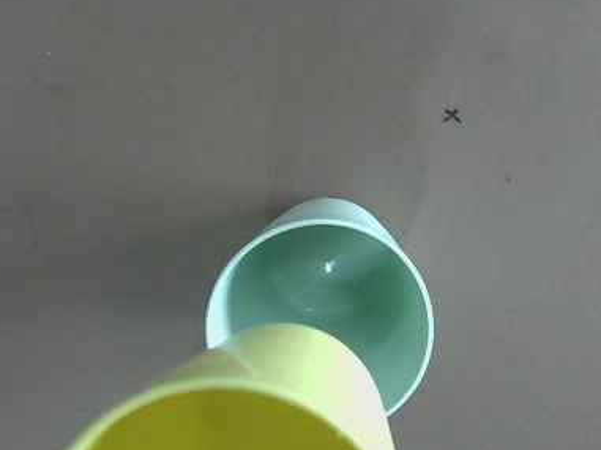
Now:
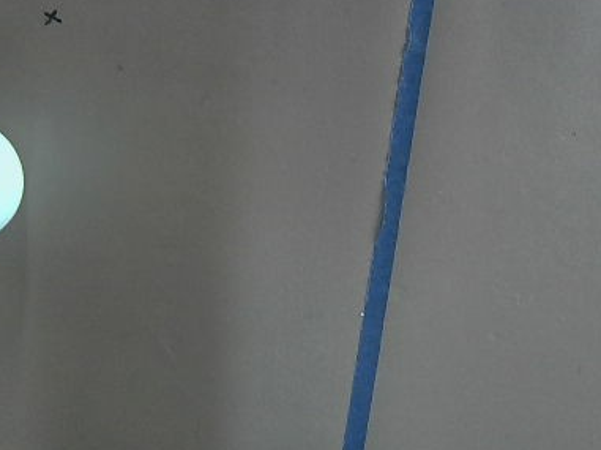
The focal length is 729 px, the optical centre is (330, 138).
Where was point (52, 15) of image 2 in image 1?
[453, 113]
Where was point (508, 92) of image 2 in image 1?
out of view
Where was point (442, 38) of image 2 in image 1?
out of view
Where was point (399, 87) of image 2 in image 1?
out of view
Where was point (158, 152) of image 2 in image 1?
[526, 270]
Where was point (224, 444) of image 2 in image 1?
out of view
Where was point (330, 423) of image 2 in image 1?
out of view
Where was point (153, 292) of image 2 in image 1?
[486, 405]
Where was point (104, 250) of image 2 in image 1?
[448, 354]
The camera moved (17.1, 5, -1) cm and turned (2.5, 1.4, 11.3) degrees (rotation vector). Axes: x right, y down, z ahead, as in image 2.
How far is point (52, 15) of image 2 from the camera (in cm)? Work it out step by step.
Same point in image 1: (453, 113)
Lens distortion: small
Corrected for the turn = (453, 113) rotated by (-2.5, -1.4, -11.3) degrees = (431, 123)
Disparity in x = 431 − 52 = 379 px
Pixels from centre = 431 − 330 = 101 px
Depth = (focal length × move right − pixels from centre × move ahead) ÷ disparity = (729 × 17.1 − 101 × (-1)) ÷ 379 = (12465.9 − (-101)) ÷ 379 = 12566.9 ÷ 379 = 33.2 cm
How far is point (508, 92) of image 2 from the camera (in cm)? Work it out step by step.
Same point in image 1: out of view, so can't triangulate
Depth ≈ 33.7 cm
